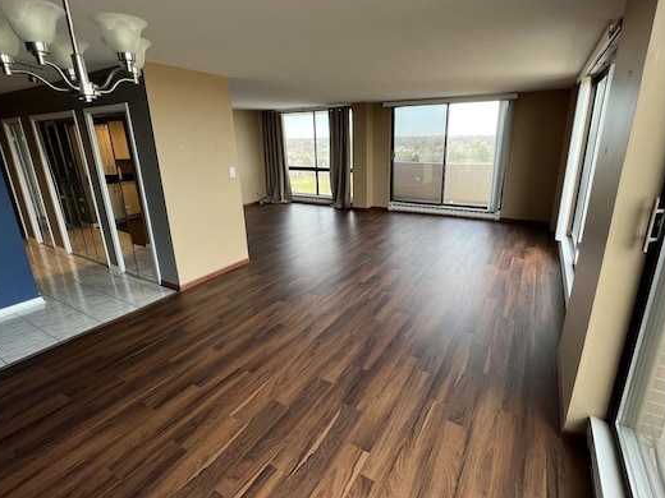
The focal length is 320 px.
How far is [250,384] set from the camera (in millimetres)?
2200

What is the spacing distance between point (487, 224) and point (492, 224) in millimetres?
93

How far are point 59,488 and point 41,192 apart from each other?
4.88m

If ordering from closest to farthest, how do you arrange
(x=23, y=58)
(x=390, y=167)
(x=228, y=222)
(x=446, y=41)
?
(x=446, y=41) → (x=23, y=58) → (x=228, y=222) → (x=390, y=167)

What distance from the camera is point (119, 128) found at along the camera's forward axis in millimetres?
3453

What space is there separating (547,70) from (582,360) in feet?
11.2

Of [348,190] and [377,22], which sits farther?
[348,190]

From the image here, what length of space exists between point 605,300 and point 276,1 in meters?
2.20

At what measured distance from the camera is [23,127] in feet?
14.8

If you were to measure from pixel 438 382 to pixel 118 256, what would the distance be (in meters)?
4.08

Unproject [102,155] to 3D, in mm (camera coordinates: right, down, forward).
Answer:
(-2545, -1064, 3725)

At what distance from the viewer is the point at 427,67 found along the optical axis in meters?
3.18

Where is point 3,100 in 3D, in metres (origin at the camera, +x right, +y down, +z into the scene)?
(-4.51, -2.07, 4.64)

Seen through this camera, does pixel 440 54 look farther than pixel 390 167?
No

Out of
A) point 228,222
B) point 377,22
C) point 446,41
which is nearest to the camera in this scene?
point 377,22

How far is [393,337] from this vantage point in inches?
102

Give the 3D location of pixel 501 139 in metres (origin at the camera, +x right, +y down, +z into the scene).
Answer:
(3.02, -1.95, 5.47)

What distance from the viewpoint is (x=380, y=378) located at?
85.8 inches

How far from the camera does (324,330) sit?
9.06 feet

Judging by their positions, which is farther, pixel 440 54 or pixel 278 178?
pixel 278 178

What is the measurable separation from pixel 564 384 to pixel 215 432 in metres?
1.98

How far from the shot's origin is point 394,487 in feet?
4.97

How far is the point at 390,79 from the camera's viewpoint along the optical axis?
3.92m
